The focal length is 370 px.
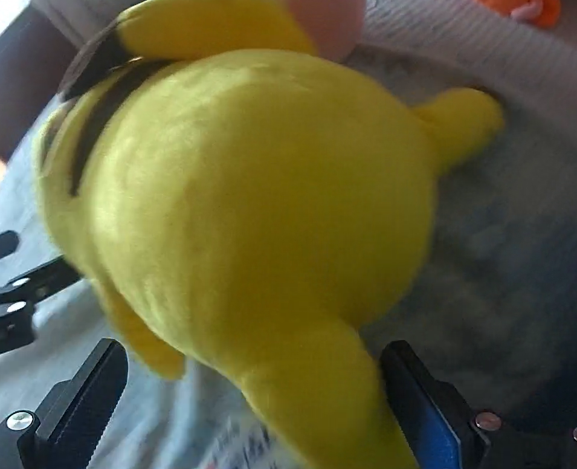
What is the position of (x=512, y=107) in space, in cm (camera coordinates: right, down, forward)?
(15.2, -8.5, 20.7)

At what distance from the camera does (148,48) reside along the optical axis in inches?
5.40

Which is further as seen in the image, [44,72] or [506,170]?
[44,72]

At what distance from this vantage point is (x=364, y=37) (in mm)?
276

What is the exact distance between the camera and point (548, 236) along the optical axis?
0.170 meters

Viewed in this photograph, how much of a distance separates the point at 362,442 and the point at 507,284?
0.125 meters

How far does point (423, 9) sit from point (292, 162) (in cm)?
27.7

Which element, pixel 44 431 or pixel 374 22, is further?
pixel 374 22

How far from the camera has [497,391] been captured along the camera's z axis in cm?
15.1

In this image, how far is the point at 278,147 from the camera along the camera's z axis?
9.7 centimetres

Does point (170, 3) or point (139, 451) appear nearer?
point (170, 3)

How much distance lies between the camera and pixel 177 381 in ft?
0.688

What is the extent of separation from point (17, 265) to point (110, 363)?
0.326m

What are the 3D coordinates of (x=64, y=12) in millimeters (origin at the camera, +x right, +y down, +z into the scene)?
(-782, -810, 983)

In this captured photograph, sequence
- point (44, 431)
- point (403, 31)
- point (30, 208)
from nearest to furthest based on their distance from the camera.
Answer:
point (44, 431) → point (403, 31) → point (30, 208)

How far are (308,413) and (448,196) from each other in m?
0.156

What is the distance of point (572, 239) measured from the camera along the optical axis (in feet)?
0.536

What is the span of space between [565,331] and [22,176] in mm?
561

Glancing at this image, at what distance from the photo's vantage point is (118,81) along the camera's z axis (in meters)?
0.140

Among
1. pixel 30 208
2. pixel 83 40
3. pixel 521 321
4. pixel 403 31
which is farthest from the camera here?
pixel 83 40

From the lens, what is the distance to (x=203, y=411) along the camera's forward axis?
19.6 centimetres

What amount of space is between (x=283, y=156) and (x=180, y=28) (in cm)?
8.8

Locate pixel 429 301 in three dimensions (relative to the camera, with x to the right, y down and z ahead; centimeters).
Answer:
(7.4, 3.4, 18.2)
